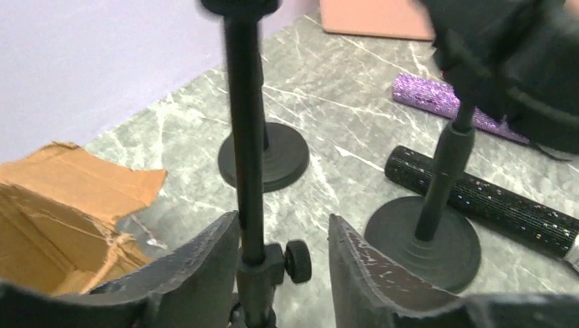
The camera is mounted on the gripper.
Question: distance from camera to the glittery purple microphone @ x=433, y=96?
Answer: 478 millimeters.

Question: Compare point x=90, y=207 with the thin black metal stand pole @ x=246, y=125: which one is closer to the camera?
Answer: The thin black metal stand pole @ x=246, y=125.

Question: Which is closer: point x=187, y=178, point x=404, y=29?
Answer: Point x=187, y=178.

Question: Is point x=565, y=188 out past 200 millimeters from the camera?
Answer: Yep.

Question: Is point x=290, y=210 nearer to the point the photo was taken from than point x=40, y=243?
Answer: Nope.

